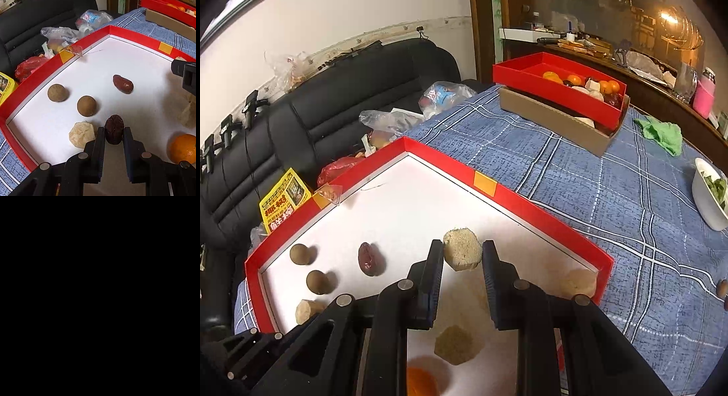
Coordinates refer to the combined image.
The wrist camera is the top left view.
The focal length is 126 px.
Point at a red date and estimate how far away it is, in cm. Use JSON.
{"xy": [123, 84], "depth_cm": 15.1}
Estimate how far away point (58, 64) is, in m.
0.17
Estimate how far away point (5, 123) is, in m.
0.12
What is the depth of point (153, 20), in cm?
33.1
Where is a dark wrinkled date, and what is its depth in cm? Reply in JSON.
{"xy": [114, 129], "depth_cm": 11.4}
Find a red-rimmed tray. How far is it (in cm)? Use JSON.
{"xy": [131, 34], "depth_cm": 22.5}
